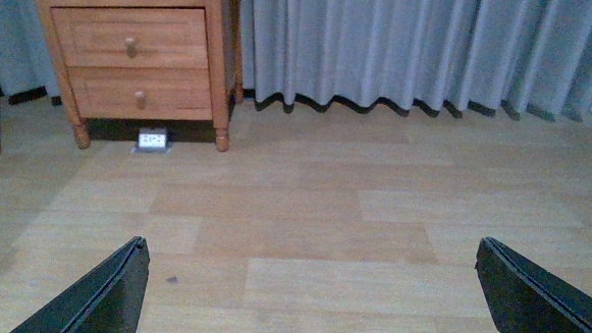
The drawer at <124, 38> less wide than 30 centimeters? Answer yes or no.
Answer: yes
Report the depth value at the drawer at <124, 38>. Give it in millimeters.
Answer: 988 millimeters, roughly.
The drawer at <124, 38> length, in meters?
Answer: Around 0.365 meters long.
